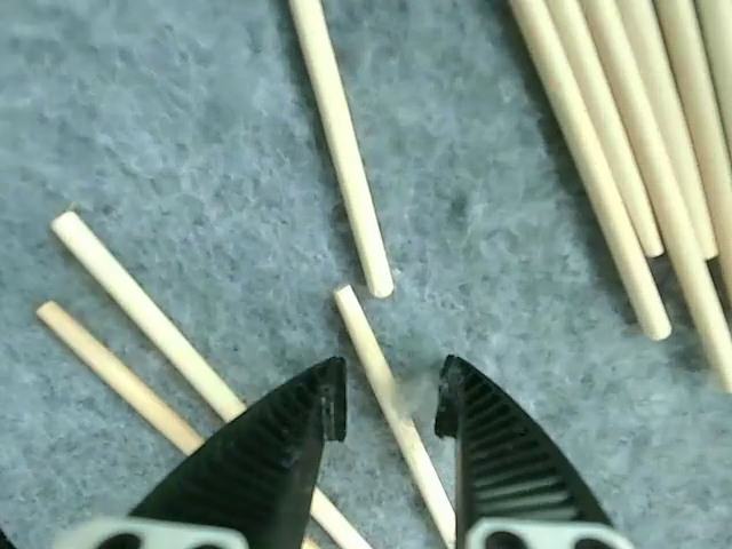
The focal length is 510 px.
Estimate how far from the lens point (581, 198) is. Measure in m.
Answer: 0.112 m
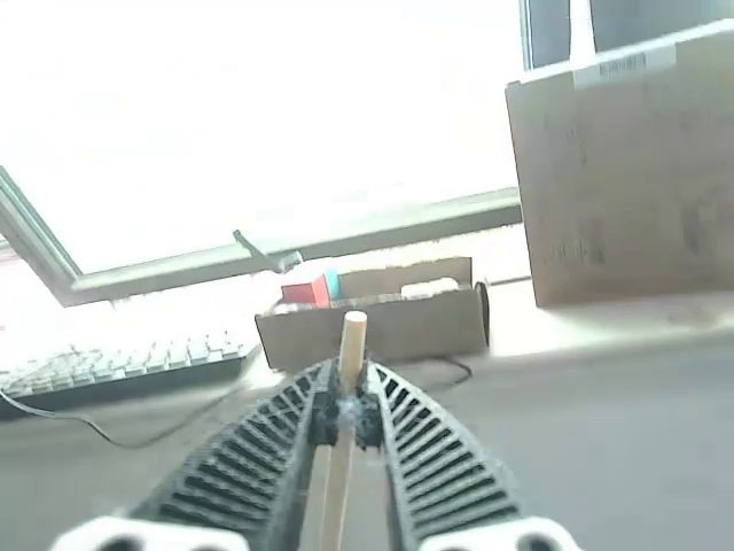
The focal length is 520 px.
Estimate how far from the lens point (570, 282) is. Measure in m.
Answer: 0.430 m
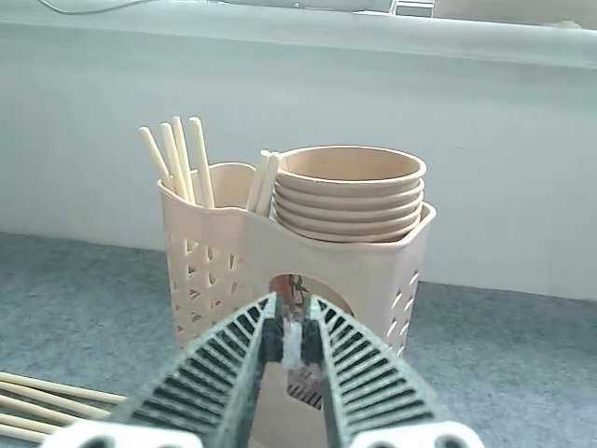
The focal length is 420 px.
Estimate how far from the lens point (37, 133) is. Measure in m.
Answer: 0.492 m
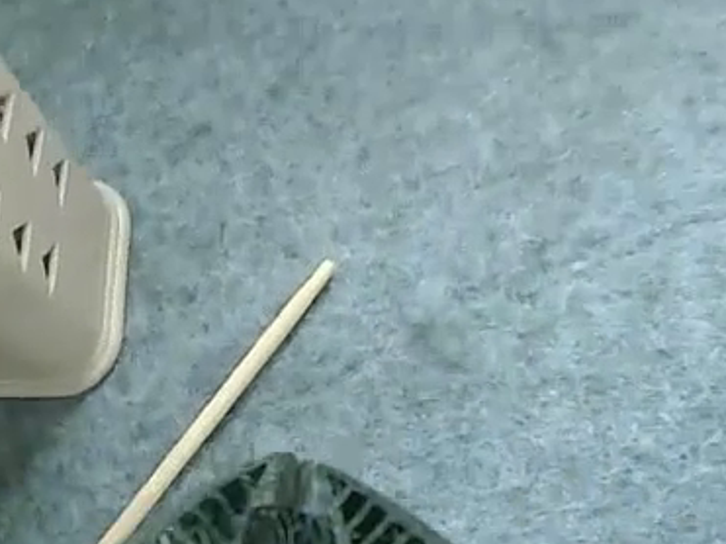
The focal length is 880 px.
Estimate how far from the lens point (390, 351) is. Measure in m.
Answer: 0.260 m
